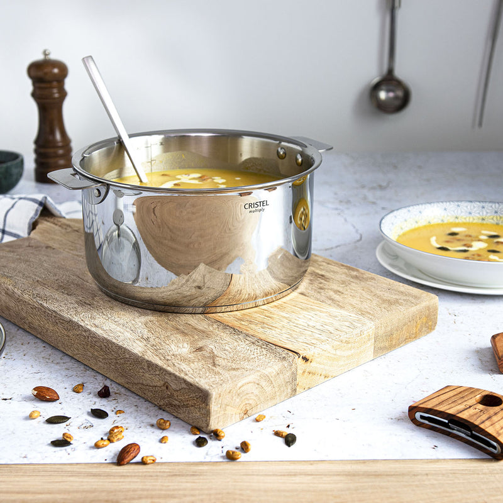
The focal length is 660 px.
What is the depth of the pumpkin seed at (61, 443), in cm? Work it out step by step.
Edge pixels: (50, 443), (70, 442)
True size ≈ 1.9 cm
Size in pixels = √((70 − 50)² + (443 − 442)²) = 20 px
Distance = focal length × true size ÷ size in pixels = 660 × 1.9 ÷ 20 = 62.7 cm
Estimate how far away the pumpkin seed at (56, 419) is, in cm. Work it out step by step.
Edge pixels: (46, 419), (69, 419)
True size ≈ 2.4 cm
Size in pixels = 69 − 46 = 23 px
Distance = focal length × true size ÷ size in pixels = 660 × 2.4 ÷ 23 = 68.9 cm
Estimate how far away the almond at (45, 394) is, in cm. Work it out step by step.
Edge pixels: (31, 392), (59, 396)
True size ≈ 3.0 cm
Size in pixels = √((59 − 31)² + (396 − 392)²) = 28 px
Distance = focal length × true size ÷ size in pixels = 660 × 3.0 ÷ 28 = 70.7 cm
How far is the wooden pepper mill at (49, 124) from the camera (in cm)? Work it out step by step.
Edge pixels: (45, 49), (51, 182)
True size ≈ 33.7 cm
Size in pixels = √((51 − 45)² + (182 − 49)²) = 133 px
Distance = focal length × true size ÷ size in pixels = 660 × 33.7 ÷ 133 = 167.2 cm
